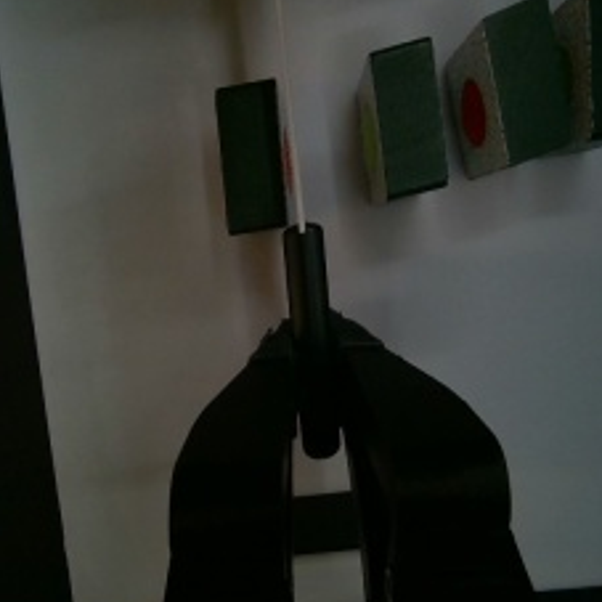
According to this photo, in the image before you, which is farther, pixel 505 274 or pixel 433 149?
pixel 505 274

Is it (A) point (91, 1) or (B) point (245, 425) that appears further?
(A) point (91, 1)

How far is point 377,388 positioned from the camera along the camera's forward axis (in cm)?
9.5

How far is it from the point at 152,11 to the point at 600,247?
0.201 metres

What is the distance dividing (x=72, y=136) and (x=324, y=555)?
177mm

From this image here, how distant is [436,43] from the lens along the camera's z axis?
16.9 centimetres

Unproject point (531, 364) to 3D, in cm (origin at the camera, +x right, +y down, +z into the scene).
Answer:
(10.0, 2.1, 18.0)

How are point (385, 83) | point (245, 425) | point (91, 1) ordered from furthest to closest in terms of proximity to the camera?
1. point (91, 1)
2. point (385, 83)
3. point (245, 425)

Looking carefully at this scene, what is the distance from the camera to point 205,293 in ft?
0.588

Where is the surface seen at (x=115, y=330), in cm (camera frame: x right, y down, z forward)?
(-8.1, 1.0, 18.2)

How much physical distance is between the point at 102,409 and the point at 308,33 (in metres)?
0.151

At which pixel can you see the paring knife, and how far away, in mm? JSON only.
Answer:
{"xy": [308, 277], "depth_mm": 118}

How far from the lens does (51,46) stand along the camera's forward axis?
0.564ft

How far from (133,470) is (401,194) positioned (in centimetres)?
14.6

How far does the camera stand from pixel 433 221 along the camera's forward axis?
6.88 inches

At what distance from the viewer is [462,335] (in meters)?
0.179

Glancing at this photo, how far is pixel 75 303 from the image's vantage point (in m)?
0.181

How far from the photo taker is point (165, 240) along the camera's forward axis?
0.583 feet
